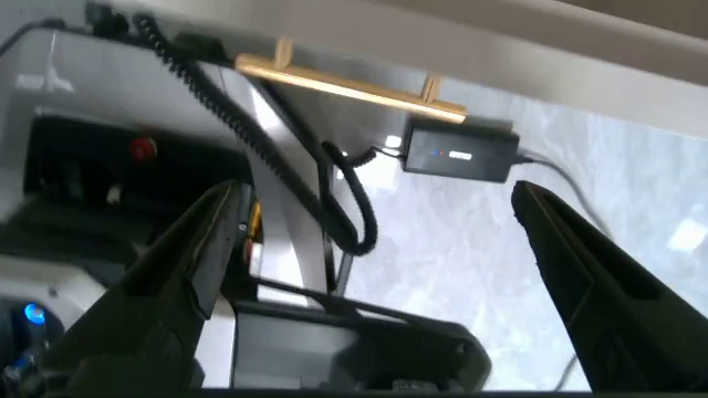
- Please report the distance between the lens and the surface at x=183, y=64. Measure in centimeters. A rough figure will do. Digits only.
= 37
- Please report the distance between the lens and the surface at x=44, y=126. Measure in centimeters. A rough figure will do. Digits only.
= 41
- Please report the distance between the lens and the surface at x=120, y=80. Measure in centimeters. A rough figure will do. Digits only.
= 40
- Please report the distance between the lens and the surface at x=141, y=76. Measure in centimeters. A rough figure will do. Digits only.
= 39
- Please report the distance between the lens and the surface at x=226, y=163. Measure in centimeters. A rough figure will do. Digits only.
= 43
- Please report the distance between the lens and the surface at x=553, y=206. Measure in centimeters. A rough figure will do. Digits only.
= 11
